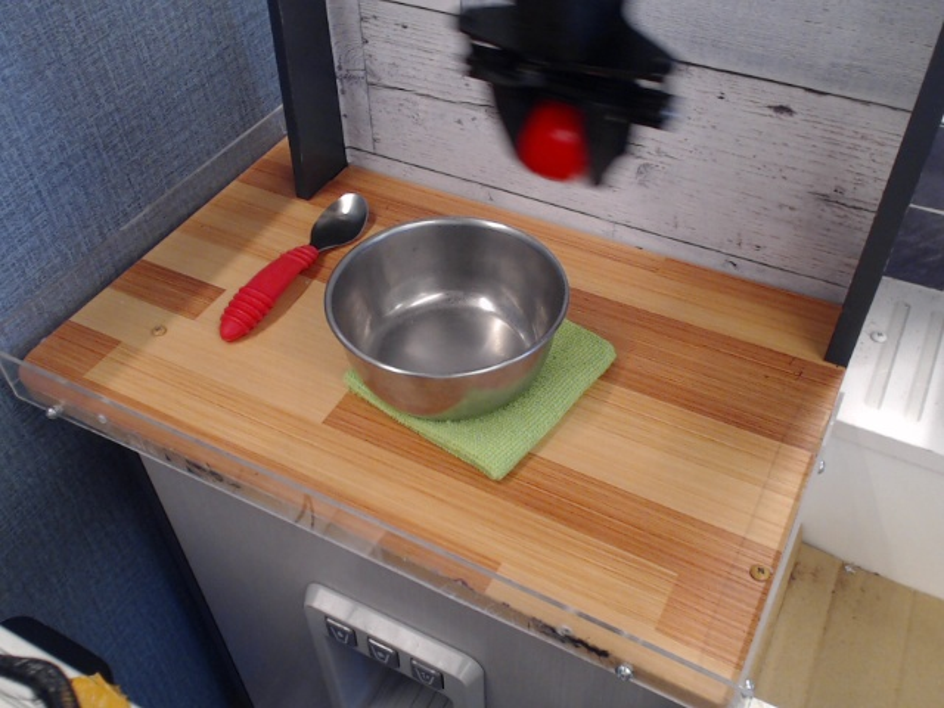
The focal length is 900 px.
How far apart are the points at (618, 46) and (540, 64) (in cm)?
3.1
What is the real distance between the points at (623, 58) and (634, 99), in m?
0.019
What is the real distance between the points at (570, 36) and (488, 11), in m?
0.054
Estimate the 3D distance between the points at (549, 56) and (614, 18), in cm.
3.3
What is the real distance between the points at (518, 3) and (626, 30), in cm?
4.6
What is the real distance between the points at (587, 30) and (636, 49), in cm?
2.1
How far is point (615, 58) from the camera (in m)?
0.350
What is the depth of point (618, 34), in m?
0.357
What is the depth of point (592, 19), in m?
0.354
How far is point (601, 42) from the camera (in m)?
0.357
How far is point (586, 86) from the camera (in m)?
0.371
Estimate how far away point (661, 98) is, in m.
0.355
